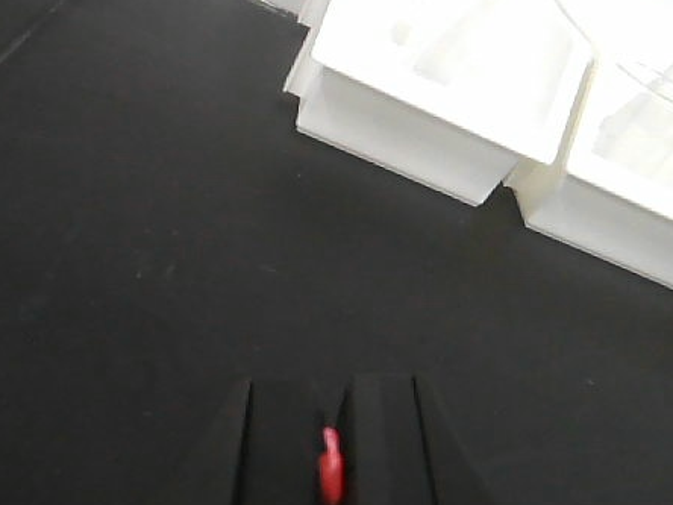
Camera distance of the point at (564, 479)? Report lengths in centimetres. roughly 31.1 centimetres
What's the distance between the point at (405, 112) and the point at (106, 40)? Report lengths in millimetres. roughly 174 millimetres
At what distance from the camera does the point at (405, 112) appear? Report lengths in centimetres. roughly 41.9 centimetres
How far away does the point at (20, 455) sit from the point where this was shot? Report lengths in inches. roughly 8.4 inches
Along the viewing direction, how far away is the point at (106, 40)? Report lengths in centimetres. roughly 42.1 centimetres
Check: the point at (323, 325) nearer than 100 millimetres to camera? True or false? false
